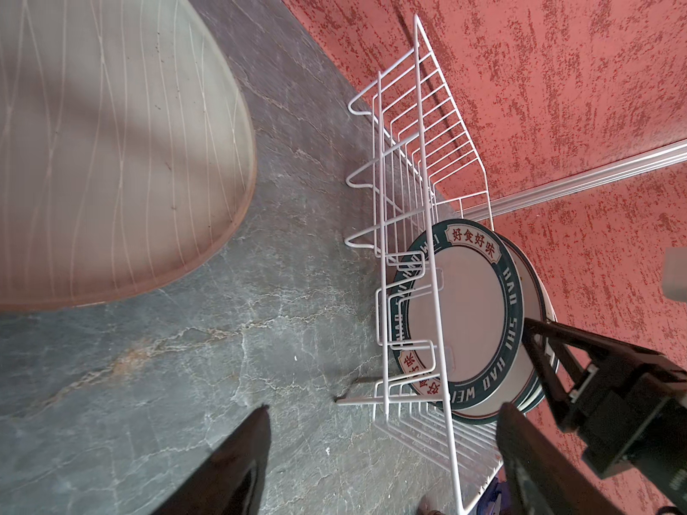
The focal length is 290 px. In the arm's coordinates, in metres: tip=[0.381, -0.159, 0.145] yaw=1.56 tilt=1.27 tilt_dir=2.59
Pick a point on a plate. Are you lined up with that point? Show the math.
Plate: at (480, 295)
Where the gripper would land if lowered vertically: (173, 420)
Gap right in the image ~ 0.185 m
Gap up in the image ~ 0.100 m
Image right, in the arm's axes = (cos(yaw), sin(yaw)) = (cos(1.56), sin(1.56)) = (0.011, 1.000)
Image up, in the arm's axes = (-sin(yaw), cos(yaw)) = (-1.000, 0.011)
Move = gap right * image right + gap up * image up = 0.185 * (0.011, 1.000) + 0.100 * (-1.000, 0.011) = (-0.098, 0.186) m
Target = tip + move = (0.381, -0.159) + (-0.098, 0.186) = (0.283, 0.027) m
Distance to move = sqrt((-0.098)**2 + 0.186**2) = 0.210 m
Lined up (within 0.02 m)? 0.210 >= 0.02, so no
